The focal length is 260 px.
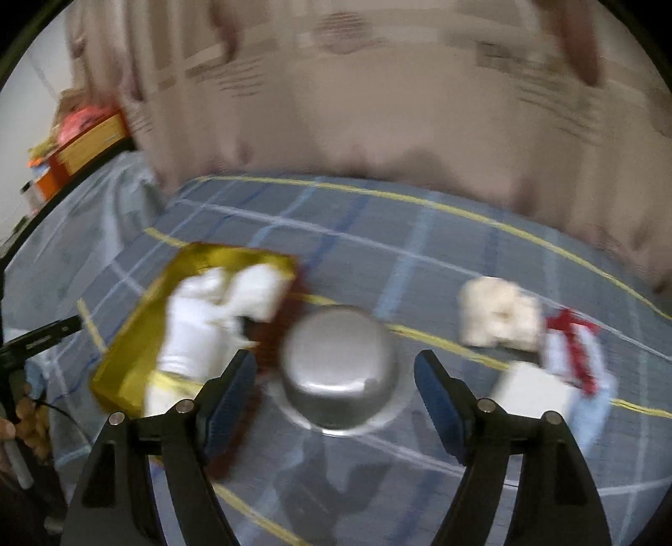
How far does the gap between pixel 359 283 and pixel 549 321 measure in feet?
0.775

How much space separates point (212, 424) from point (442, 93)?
41.3 centimetres

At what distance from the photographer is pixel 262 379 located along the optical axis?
22.4 cm

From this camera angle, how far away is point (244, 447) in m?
0.185

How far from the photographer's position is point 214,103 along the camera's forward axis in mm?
432

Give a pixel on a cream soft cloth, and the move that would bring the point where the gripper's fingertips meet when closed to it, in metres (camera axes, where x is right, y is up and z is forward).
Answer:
(498,315), offset (0.160, 0.007, 0.088)

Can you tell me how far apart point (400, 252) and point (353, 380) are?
19.3 cm

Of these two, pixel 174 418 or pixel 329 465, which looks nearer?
pixel 174 418

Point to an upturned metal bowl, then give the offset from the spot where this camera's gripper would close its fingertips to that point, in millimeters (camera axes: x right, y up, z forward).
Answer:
[340, 378], offset (4, -34, 56)

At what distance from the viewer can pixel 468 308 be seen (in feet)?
0.790

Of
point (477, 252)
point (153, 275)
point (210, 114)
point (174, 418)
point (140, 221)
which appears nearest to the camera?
point (174, 418)

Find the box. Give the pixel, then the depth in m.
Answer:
[126, 370], 0.225 m

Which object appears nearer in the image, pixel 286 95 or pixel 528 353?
pixel 528 353

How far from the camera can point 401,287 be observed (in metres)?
0.286

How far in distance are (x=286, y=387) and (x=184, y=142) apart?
63.2 centimetres

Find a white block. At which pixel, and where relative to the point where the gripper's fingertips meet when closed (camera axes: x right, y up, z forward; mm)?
(534,391), offset (159, -49, 19)

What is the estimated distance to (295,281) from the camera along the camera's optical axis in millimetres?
256

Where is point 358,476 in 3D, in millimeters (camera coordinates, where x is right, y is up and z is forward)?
(19, -152, 164)

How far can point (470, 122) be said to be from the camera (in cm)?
27.5

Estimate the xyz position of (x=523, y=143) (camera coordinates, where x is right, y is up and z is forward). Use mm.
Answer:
(266, 200, 250)

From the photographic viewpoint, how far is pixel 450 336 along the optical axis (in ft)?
0.787
